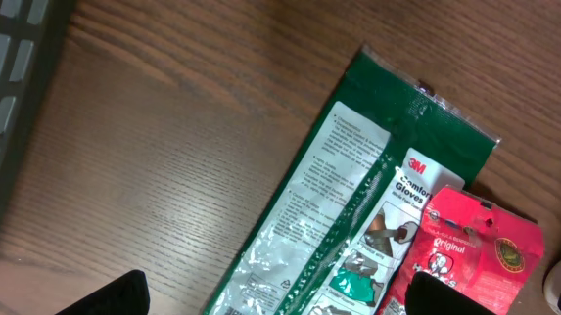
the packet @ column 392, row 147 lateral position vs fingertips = 4 inches to the right.
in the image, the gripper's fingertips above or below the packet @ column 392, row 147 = Below.
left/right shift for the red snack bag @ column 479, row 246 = 6 inches to the right.
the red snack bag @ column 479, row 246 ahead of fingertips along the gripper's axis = 5 inches.
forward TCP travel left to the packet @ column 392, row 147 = 6 inches.
